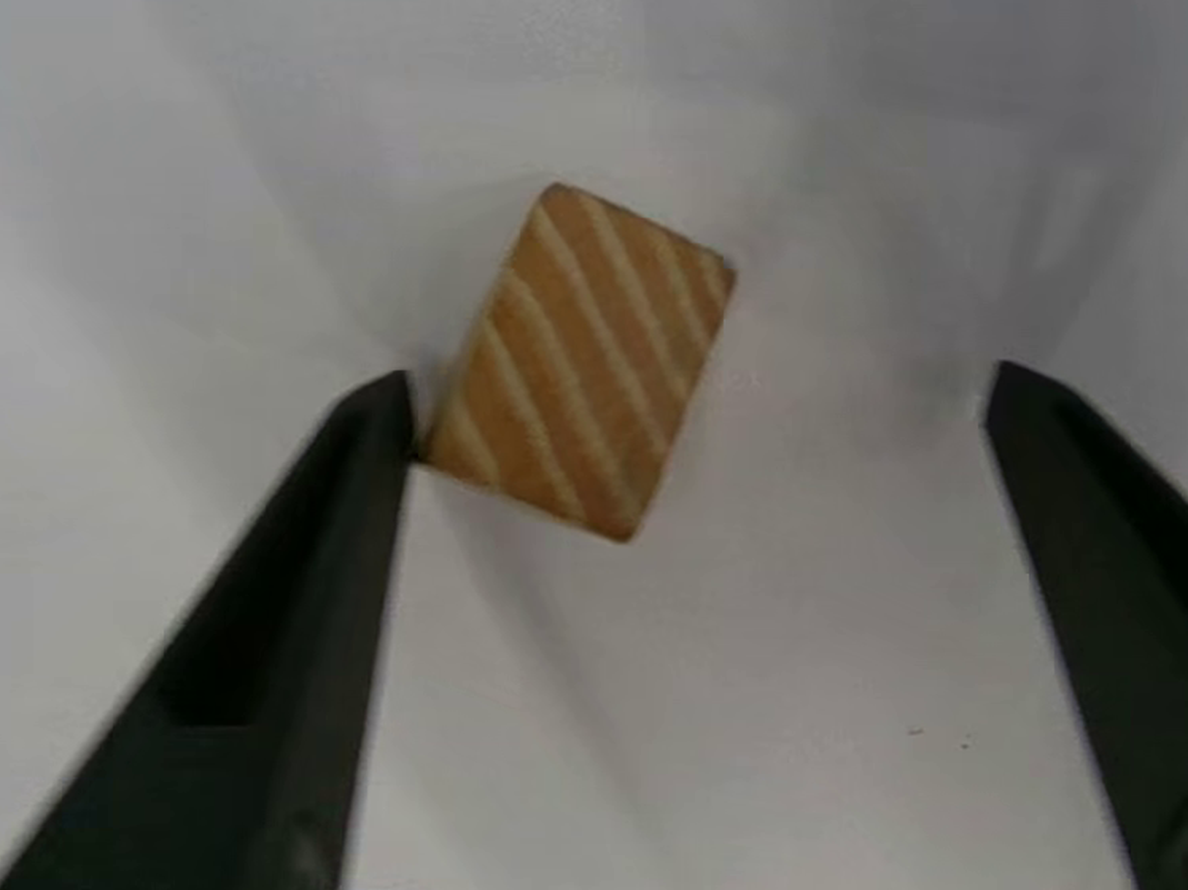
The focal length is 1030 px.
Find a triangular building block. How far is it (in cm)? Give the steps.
Position in the image: (579, 363)
Edges: (525, 503), (642, 217)
Apparent size = √((642 − 525)² + (503 − 217)²) = 309 px
Real size ≈ 3.6 cm
Depth = focal length × real size ÷ apparent size = 1030 × 3.6 ÷ 309 = 12.0 cm
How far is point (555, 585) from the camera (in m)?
0.165
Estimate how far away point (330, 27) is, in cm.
10.9
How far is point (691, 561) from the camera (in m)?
0.158
